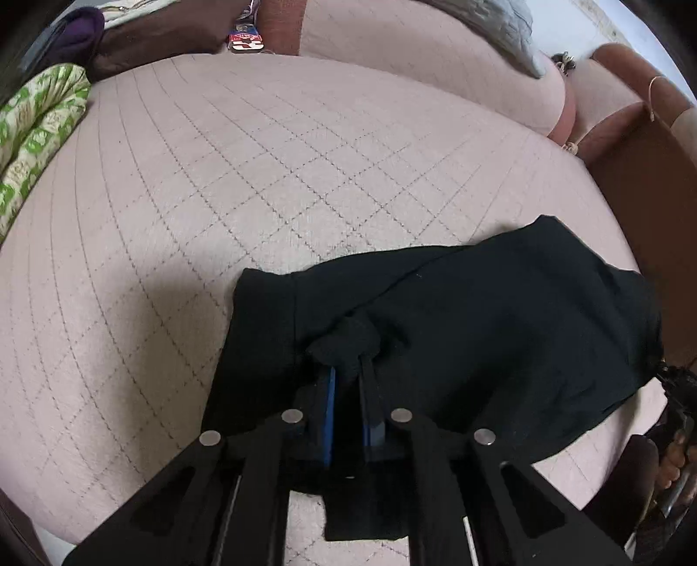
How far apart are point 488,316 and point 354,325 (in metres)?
0.097

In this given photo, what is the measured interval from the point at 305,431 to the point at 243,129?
25.5cm

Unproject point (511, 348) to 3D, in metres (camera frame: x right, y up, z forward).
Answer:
(0.113, -0.038, 0.156)

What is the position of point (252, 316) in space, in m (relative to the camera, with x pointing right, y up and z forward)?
(-0.051, -0.013, 0.140)

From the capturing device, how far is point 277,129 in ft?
0.714

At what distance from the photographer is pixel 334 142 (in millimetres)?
225

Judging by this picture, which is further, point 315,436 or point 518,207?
point 518,207

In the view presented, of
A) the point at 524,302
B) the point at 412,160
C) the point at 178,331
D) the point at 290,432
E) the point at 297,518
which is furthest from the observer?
the point at 412,160

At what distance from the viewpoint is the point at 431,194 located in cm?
22.3

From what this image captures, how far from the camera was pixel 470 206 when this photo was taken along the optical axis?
0.760 ft

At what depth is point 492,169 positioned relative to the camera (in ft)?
0.919

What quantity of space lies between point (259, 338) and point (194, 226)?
3.69 inches

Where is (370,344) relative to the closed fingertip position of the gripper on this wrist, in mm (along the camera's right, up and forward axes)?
(13, 8, 7)

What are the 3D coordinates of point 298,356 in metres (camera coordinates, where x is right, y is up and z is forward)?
(-0.024, -0.032, 0.132)

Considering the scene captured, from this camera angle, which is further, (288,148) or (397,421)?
(288,148)

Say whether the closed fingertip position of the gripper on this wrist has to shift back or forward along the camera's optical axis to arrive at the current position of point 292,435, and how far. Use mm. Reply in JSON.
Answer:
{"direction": "back", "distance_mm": 60}

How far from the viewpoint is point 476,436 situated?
0.214ft

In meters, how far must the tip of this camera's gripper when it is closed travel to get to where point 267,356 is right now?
0.040

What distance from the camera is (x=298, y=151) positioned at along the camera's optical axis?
0.209 meters

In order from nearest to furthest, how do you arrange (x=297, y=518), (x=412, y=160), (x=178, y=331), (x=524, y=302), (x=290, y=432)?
(x=290, y=432), (x=297, y=518), (x=178, y=331), (x=524, y=302), (x=412, y=160)

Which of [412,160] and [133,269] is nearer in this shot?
[133,269]

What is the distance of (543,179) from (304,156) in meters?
0.389

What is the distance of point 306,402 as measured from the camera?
0.286ft

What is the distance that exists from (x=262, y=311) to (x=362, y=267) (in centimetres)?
6.5

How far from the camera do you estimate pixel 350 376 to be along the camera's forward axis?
0.115 m

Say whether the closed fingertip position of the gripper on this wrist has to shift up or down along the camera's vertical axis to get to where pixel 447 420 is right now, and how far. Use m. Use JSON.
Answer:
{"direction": "down", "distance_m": 0.038}

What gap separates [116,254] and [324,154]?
18.7 centimetres
